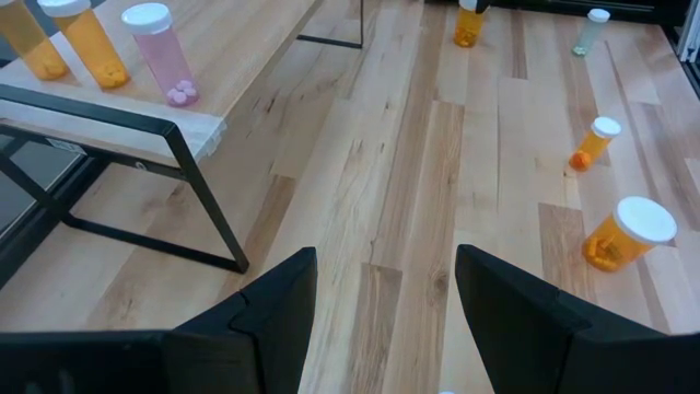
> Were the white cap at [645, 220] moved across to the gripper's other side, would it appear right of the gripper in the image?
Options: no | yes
no
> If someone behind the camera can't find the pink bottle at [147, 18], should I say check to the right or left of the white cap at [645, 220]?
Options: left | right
left
